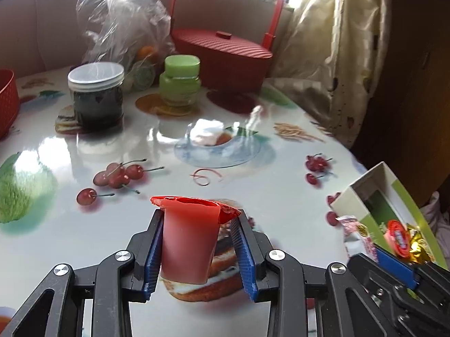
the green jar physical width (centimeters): 6
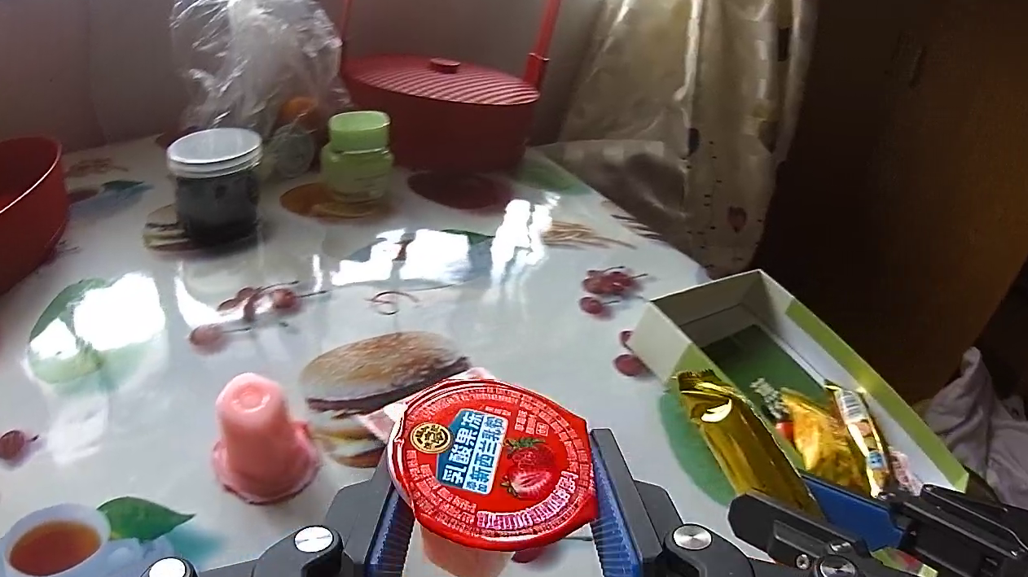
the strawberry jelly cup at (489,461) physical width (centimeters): 4
